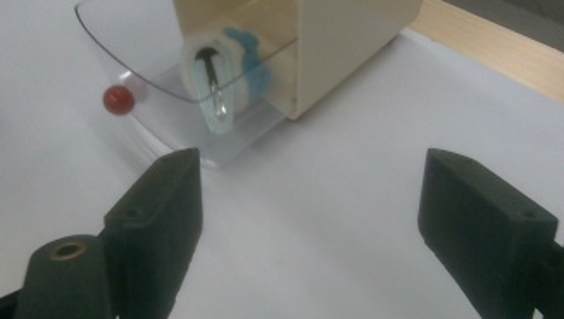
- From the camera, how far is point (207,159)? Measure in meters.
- 0.256 m.
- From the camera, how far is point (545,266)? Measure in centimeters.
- 6.9 cm.
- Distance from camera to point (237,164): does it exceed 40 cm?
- Nope.
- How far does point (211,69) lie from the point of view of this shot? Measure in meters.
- 0.234 m.
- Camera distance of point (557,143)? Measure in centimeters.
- 26.7 cm.
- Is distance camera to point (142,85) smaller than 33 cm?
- Yep.
